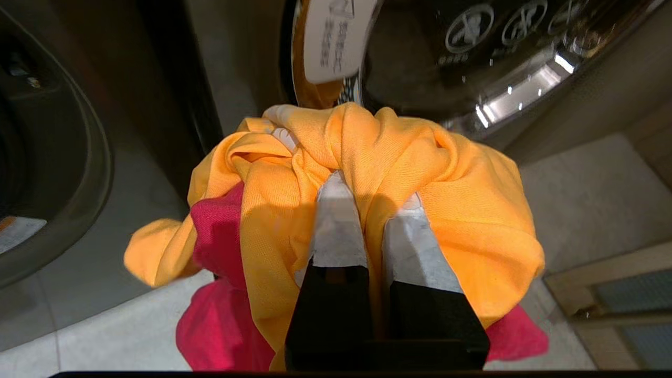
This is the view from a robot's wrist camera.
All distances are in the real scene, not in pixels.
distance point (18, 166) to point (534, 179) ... 112.0 cm
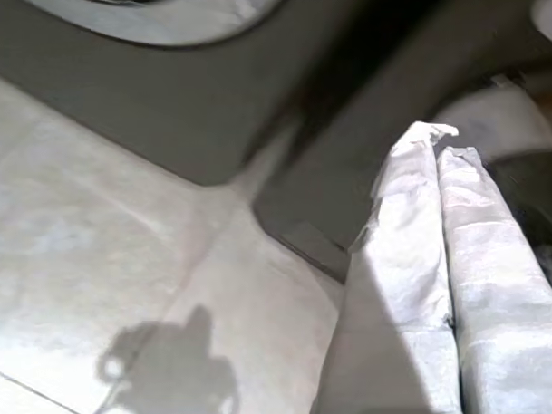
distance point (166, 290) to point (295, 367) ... 25.8 cm
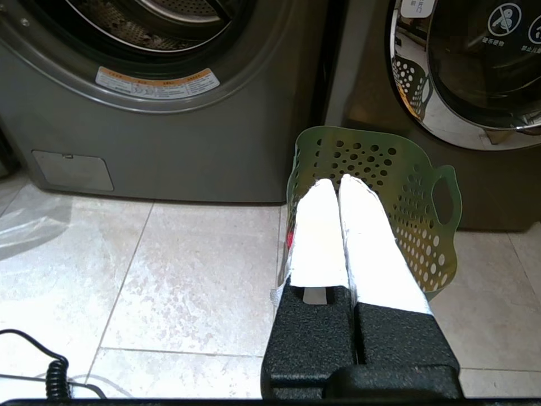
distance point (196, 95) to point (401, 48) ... 42.4 cm
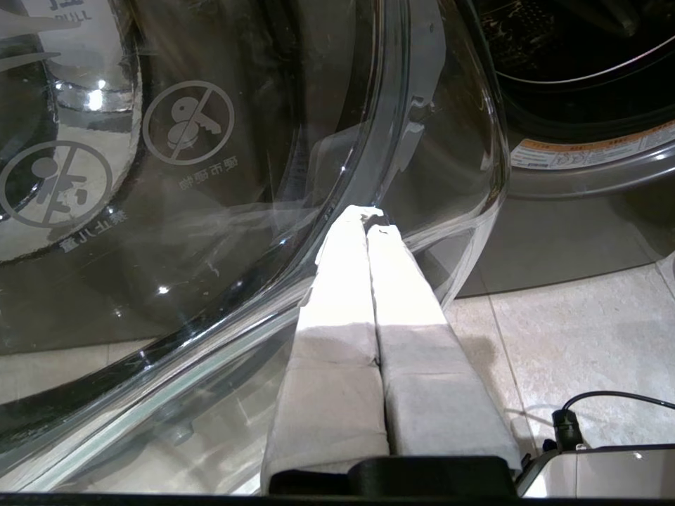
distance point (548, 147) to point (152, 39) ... 46.8 cm
